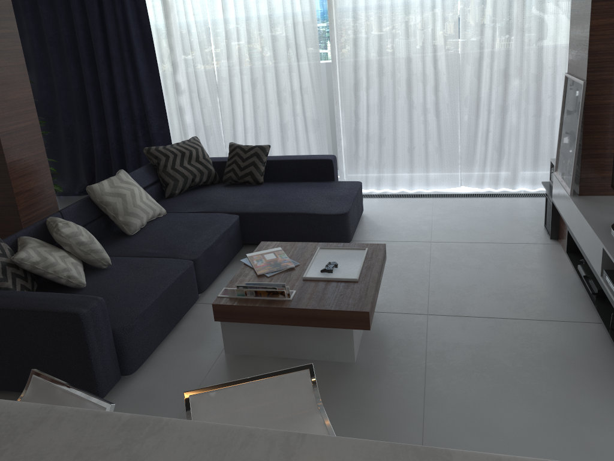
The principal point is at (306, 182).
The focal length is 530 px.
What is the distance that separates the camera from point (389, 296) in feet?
10.8

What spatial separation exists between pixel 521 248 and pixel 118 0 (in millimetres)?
4450

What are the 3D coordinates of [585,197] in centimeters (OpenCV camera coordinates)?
(171, 9, 324)

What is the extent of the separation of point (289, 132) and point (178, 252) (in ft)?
7.59

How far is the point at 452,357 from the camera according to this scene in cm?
265

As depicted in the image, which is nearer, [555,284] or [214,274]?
[555,284]

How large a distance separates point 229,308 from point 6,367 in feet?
3.66

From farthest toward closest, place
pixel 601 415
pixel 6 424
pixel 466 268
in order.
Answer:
pixel 466 268 > pixel 601 415 > pixel 6 424

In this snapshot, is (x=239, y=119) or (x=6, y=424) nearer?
(x=6, y=424)

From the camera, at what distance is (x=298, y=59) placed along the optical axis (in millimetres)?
5134

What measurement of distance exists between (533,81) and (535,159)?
2.30 feet

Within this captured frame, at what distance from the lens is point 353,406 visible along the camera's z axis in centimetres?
238

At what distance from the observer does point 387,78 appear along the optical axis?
5007 millimetres

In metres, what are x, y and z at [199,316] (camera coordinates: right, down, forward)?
(-0.66, 0.82, 3.26)

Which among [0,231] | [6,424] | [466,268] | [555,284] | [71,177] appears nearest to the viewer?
[6,424]

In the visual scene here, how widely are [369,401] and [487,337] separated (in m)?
0.80

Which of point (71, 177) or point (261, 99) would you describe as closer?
point (261, 99)

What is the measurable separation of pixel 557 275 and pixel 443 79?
220 cm

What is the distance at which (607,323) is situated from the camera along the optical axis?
260 cm

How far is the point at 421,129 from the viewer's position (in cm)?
508

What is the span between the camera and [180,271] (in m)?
3.20

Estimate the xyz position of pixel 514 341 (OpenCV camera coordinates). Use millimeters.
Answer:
(1072, 817, 2740)

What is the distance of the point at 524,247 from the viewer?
12.5 ft
